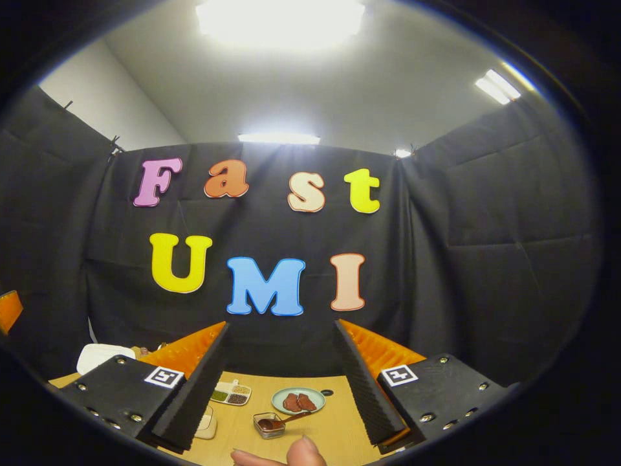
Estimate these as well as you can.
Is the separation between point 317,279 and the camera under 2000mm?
yes

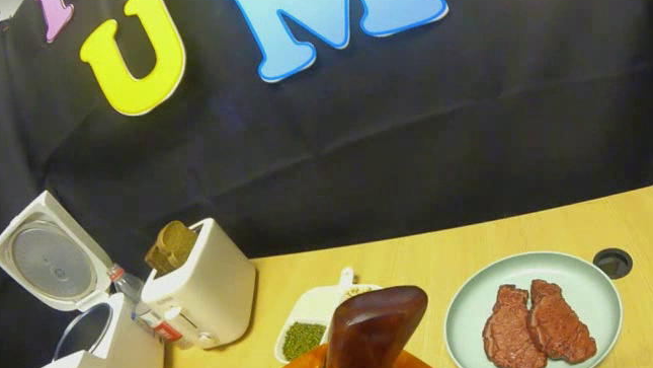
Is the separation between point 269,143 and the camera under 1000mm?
yes

